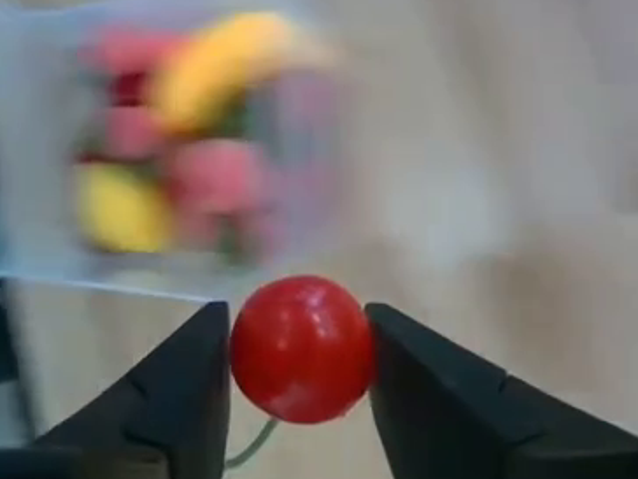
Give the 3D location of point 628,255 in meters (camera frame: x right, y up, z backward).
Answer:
(0.118, -0.006, -0.232)

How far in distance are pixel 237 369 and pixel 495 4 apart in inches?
8.39

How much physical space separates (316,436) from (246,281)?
85mm

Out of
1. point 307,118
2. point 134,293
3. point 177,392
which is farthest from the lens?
point 134,293

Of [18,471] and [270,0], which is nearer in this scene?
[18,471]

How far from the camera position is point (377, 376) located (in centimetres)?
9.8

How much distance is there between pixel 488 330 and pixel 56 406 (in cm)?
27.8

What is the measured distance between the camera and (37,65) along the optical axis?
36.1 cm

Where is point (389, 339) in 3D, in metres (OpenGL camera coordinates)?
(0.011, -0.016, -0.093)

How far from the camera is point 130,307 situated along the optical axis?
335 mm

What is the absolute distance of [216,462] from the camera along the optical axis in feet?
0.275

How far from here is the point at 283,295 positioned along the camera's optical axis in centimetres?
9.6

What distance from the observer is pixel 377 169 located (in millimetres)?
271

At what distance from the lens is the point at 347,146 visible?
0.907 ft

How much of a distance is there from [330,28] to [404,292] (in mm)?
131

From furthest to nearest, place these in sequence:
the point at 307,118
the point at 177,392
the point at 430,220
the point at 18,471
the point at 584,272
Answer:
the point at 307,118 → the point at 430,220 → the point at 584,272 → the point at 177,392 → the point at 18,471

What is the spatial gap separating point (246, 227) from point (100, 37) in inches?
5.24

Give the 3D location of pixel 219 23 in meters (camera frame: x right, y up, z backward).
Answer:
(-0.047, 0.101, -0.262)

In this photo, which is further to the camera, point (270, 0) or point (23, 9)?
point (23, 9)

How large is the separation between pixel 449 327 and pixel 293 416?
17.6 centimetres

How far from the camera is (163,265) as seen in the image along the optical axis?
1.062ft

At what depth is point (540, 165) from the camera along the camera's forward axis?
24.3cm

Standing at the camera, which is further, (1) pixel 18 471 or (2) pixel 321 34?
(2) pixel 321 34
